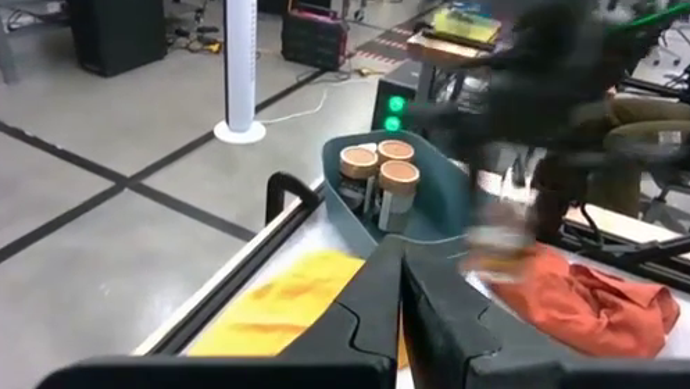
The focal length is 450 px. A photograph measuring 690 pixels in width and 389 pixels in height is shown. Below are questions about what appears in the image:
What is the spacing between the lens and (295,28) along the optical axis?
4037 millimetres

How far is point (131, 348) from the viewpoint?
1474 millimetres

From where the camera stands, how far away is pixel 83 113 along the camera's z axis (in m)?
2.827

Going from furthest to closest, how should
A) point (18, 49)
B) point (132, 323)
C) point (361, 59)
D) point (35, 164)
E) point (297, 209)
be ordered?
point (361, 59)
point (18, 49)
point (35, 164)
point (132, 323)
point (297, 209)

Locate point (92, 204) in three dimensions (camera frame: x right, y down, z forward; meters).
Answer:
(-1.145, 0.047, 2.073)

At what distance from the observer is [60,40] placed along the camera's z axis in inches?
145.74

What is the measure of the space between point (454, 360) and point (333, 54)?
4.137 m

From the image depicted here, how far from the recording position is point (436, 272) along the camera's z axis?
0.087m

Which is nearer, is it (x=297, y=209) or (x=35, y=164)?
(x=297, y=209)

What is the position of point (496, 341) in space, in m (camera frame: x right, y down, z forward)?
(0.021, 0.020, 0.061)

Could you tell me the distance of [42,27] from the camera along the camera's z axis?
10.803ft

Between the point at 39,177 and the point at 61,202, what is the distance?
0.889ft

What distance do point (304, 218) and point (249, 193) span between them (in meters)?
1.607

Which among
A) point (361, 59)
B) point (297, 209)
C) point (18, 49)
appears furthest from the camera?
point (361, 59)

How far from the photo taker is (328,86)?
367.6 centimetres

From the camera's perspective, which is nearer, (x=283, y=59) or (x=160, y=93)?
(x=160, y=93)

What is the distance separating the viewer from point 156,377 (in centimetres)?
3.5

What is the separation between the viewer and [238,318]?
53.5cm

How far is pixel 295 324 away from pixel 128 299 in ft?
4.452

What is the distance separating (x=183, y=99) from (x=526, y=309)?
9.835ft

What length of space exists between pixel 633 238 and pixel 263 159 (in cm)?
209.7

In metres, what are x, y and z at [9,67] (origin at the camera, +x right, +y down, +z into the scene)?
(-2.229, -0.845, 3.031)

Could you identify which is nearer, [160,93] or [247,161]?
[247,161]
